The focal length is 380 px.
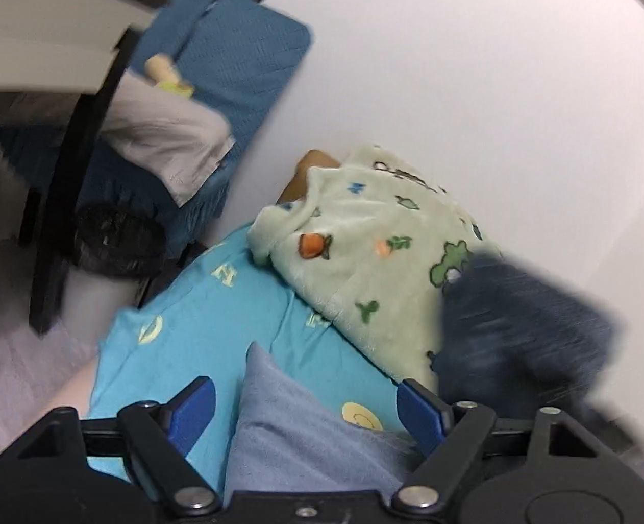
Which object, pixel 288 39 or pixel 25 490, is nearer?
pixel 25 490

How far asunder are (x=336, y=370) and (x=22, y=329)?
68.7cm

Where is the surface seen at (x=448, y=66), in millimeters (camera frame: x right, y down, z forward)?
(374, -586, 975)

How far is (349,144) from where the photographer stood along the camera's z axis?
3.573 feet

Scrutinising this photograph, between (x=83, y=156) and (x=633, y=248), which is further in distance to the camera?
(x=633, y=248)

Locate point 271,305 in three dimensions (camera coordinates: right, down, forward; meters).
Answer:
(-0.074, 0.064, 0.556)

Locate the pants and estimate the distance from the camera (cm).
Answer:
[298, 442], 26.8 cm

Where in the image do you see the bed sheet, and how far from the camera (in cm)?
(217, 314), 47.1 cm

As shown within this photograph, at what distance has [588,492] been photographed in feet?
0.159

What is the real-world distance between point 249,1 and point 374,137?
564 millimetres

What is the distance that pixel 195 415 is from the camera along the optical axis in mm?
114

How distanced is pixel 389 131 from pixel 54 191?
0.882 meters

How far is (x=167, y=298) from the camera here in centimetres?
46.8

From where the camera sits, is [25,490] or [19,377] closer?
[25,490]

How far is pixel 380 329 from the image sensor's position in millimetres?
574

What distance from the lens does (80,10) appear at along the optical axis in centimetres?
31.5

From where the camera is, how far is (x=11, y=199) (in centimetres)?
91.6

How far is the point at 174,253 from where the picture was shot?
0.818 metres

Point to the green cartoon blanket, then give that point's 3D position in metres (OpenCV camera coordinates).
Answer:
[380, 263], at (0.097, 0.002, 0.629)

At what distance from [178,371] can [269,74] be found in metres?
0.900
